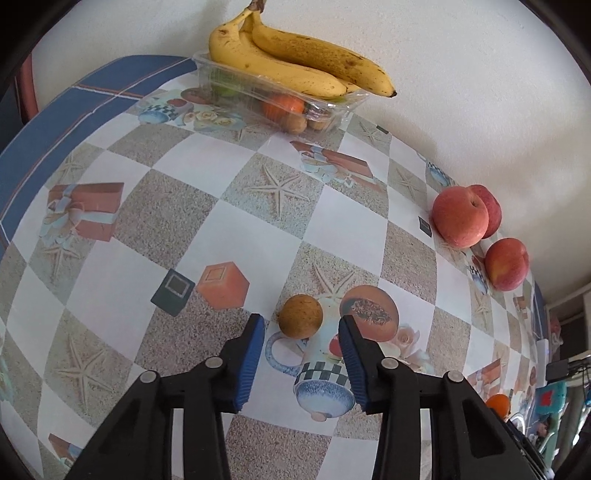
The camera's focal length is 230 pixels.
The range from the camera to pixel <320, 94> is 0.179 m.
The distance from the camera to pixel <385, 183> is 0.235 m.
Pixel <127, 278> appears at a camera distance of 0.114 m.
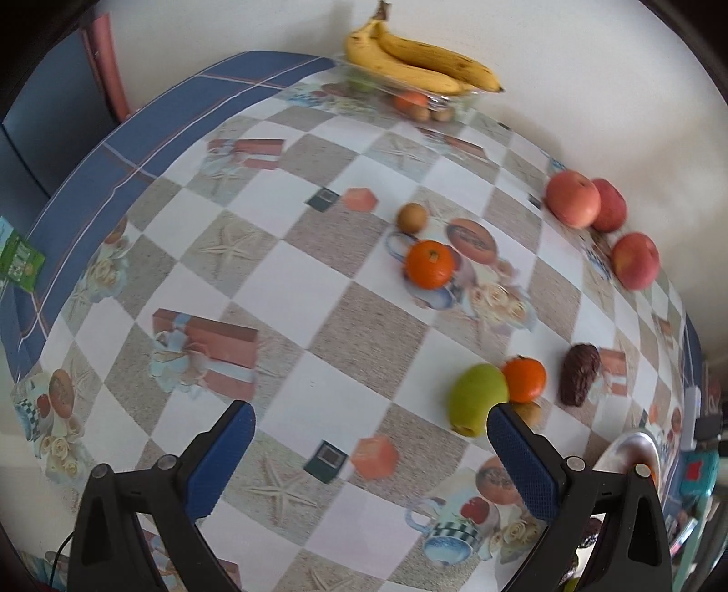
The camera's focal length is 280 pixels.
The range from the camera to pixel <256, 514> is 0.146 m.
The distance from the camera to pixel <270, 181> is 0.227 m.
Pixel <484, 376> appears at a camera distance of 0.166 m.
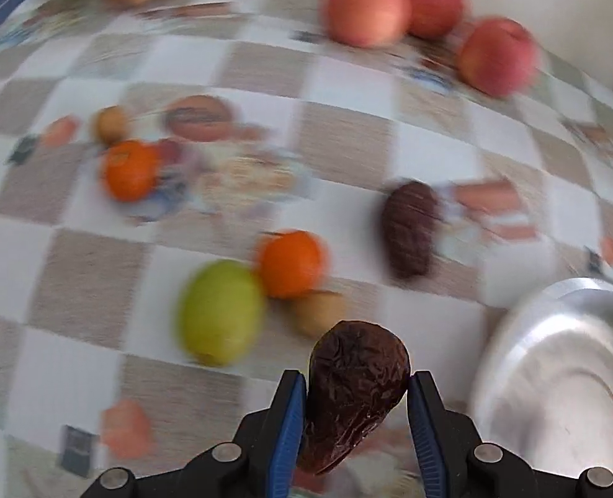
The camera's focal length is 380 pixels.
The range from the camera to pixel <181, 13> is 0.302 m.
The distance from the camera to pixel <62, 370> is 0.168 m.
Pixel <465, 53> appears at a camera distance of 0.295 m.
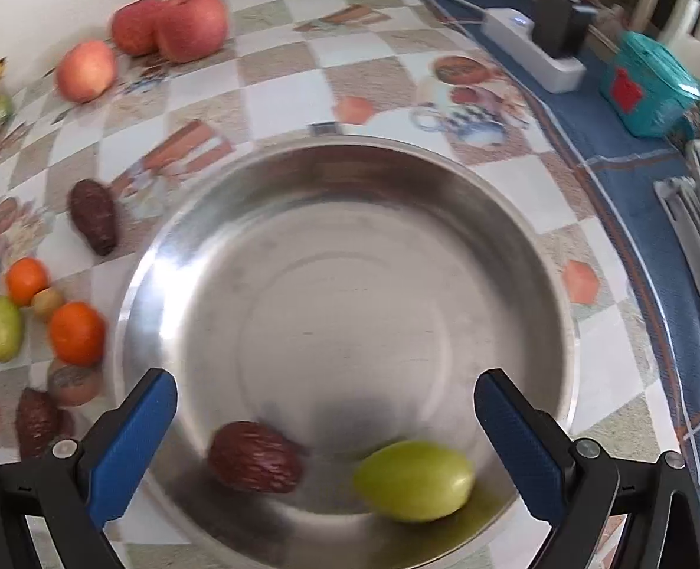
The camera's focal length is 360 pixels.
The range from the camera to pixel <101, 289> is 0.205 m.
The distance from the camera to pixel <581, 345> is 0.189 m.
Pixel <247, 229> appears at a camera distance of 0.213 m.
